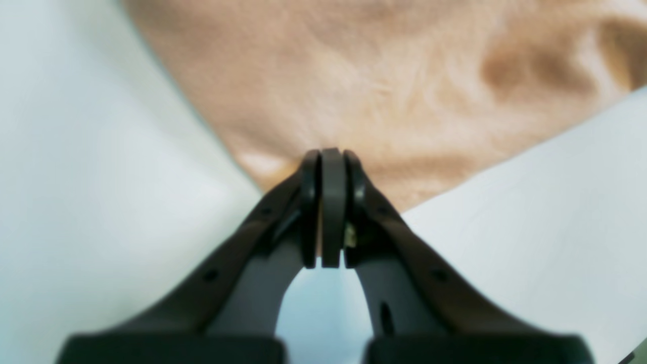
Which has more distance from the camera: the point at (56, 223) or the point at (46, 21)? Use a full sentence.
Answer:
Ranking the point at (46, 21) and the point at (56, 223) by depth, the farther comes out as the point at (56, 223).
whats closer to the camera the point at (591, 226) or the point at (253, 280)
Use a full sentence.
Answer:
Looking at the point at (591, 226) and the point at (253, 280), what sits nearer the lens is the point at (253, 280).
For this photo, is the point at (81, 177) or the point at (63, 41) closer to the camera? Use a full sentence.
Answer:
In the comparison between the point at (81, 177) and the point at (63, 41), the closer to the camera is the point at (63, 41).
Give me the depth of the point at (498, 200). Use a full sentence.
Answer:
The camera is separated from the point at (498, 200) by 11 cm.
